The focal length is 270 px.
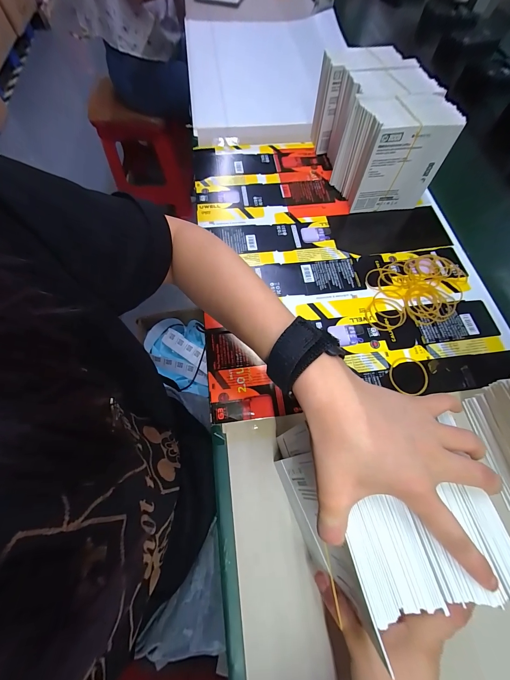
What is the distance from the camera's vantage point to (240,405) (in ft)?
1.033

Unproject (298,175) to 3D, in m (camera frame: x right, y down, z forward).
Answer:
(0.078, -0.296, 0.490)

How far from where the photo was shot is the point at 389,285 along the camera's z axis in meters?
0.387

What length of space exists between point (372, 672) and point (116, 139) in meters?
1.651

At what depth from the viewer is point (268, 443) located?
0.297 m

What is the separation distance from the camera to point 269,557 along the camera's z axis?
0.248m

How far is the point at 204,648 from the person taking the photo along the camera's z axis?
345 millimetres

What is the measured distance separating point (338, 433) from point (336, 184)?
453mm

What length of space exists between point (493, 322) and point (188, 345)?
65.0cm

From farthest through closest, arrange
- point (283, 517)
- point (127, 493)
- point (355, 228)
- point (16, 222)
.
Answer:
point (355, 228)
point (283, 517)
point (127, 493)
point (16, 222)

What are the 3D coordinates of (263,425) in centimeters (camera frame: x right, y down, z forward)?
(0.9, 9.6, 30.7)

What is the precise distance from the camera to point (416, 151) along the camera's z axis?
1.213 ft

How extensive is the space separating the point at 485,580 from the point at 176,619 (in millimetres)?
348

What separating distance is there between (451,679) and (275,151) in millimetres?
723

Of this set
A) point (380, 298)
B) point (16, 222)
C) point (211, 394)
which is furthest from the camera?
point (380, 298)

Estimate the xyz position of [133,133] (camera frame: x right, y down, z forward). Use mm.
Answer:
(-539, -915, 1206)

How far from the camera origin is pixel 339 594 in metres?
0.213

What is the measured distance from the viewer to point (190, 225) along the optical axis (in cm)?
25.5

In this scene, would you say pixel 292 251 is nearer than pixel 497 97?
Yes

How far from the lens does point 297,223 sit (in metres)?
0.438

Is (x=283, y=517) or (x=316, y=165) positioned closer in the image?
(x=283, y=517)

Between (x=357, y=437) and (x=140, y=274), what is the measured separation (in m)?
0.186

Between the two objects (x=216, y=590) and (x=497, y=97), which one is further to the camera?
(x=497, y=97)
